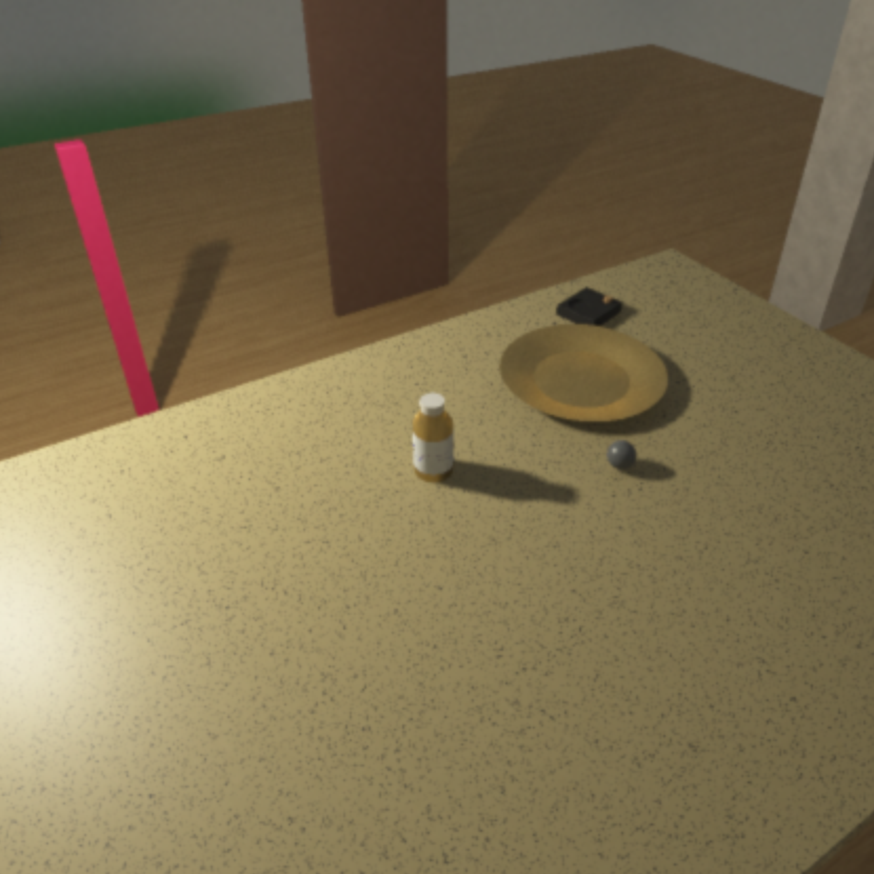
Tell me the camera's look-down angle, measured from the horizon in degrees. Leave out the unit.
40

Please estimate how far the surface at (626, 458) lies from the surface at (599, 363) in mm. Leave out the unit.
256

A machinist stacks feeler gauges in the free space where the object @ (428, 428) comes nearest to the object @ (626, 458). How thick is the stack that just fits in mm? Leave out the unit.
206

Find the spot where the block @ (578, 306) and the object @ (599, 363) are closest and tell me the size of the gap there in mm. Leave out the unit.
17

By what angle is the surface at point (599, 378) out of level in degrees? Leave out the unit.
0

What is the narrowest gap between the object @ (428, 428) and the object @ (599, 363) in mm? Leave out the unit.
149

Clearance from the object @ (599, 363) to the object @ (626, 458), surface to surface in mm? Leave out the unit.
50

